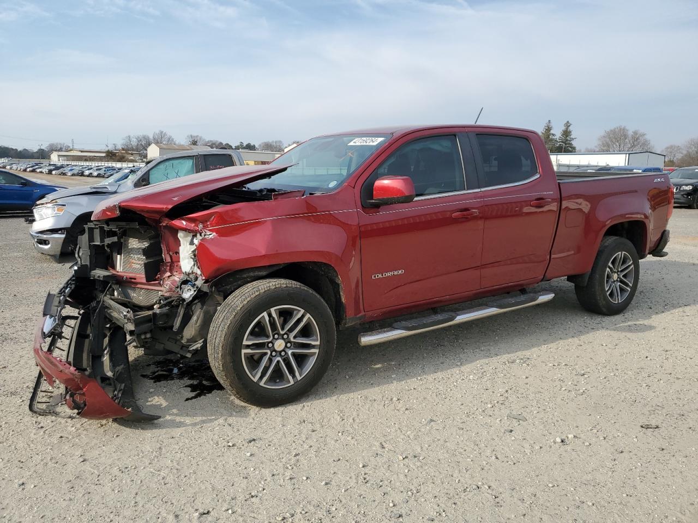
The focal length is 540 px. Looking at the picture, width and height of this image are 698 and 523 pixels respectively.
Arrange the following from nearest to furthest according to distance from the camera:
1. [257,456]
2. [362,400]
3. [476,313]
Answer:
[257,456] < [362,400] < [476,313]

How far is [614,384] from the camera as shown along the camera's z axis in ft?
13.4

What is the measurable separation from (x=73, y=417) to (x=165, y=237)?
1329 mm

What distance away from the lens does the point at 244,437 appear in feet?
11.0

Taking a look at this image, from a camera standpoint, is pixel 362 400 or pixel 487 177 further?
pixel 487 177

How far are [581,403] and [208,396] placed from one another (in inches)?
104

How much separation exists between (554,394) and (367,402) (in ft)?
4.48

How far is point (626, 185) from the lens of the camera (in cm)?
568

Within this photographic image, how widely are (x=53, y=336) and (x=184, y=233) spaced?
3.90ft

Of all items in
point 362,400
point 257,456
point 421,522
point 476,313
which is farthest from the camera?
point 476,313

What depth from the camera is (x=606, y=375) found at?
14.0 feet

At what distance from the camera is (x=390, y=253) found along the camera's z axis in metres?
4.09

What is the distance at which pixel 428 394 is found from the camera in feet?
12.9

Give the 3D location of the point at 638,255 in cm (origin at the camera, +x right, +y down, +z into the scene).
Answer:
(322, -7, 601)

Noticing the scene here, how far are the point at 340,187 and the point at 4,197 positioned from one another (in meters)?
15.8

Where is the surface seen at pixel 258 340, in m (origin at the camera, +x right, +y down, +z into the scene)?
(-0.60, 0.53, 3.59)

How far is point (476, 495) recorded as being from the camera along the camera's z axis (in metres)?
2.77

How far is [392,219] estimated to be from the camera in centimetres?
408

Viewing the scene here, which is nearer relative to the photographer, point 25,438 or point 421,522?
point 421,522

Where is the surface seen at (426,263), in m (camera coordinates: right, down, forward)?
(0.62, 0.02, 4.29)

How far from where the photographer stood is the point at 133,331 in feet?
11.7

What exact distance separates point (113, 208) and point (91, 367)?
1.10 m

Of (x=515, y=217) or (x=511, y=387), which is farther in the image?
(x=515, y=217)
